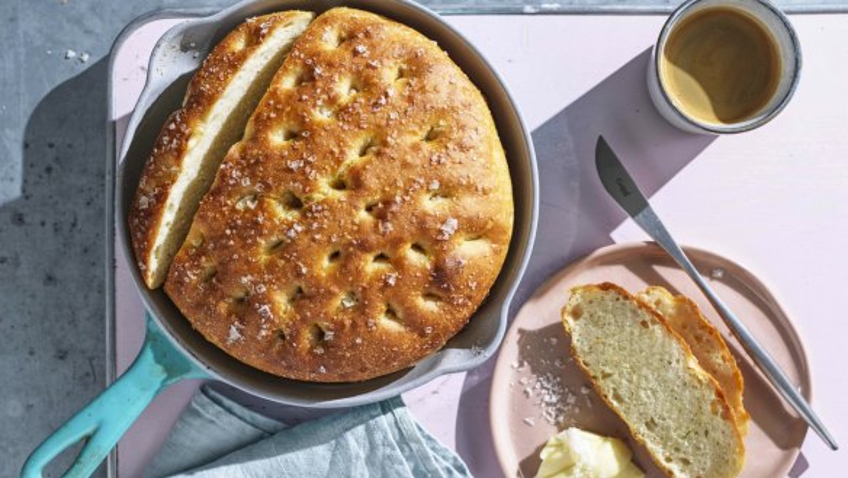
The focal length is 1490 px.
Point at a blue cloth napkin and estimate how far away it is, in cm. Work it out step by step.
Position in the image: (301, 445)
Edge pixels: (167, 439), (458, 456)
Size in the image = √((458 − 167)² + (456 − 439)²) = 291 px
Real size ≈ 16.7 cm
Depth = focal length × real size ÷ size in the image = 1490 × 16.7 ÷ 291 = 85.5 cm
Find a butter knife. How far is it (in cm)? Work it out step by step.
Position in the image: (674, 250)
Edge pixels: (596, 148), (837, 448)
Size in the image = √((837 − 596)² + (448 − 148)²) = 385 px
Real size ≈ 21.7 cm
Depth = focal length × real size ÷ size in the image = 1490 × 21.7 ÷ 385 = 84.0 cm
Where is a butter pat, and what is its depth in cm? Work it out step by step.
Position in the image: (585, 456)
Edge pixels: (540, 454), (643, 474)
Size in the image = √((643 − 540)² + (474 − 454)²) = 105 px
Real size ≈ 5.9 cm
Depth = focal length × real size ÷ size in the image = 1490 × 5.9 ÷ 105 = 83.7 cm
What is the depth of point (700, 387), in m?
0.838
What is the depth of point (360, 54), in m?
0.738
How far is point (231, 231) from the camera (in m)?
0.730
